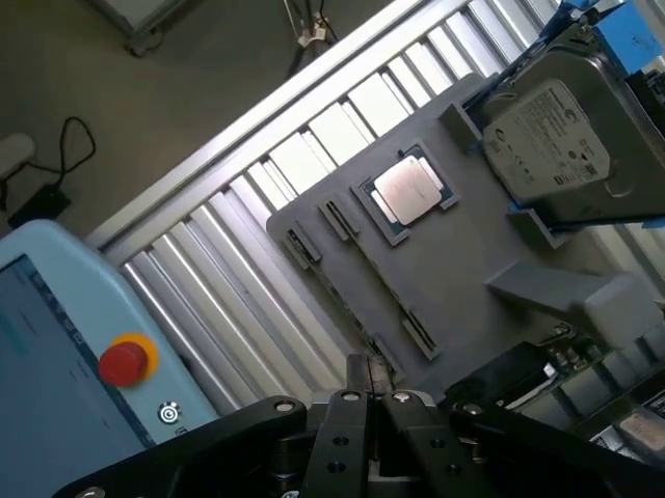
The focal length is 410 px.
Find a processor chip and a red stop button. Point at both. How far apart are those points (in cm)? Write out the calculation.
Processor chip: pixel (409, 189), depth ≈ 30.9 cm
Red stop button: pixel (123, 362), depth ≈ 27.7 cm
Offset in the image plane ≈ 23.6 cm
Depth offset = 30.9 − 27.7 = 3.2 cm
Straight-line distance = √(offset in the image plane² + depth offset²) = √(23.6² + 3.2²) = 23.8 cm
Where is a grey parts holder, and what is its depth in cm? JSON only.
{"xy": [407, 284], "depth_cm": 32.7}
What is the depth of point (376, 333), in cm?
32.9
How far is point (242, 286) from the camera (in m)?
0.339
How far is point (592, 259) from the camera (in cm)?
32.3
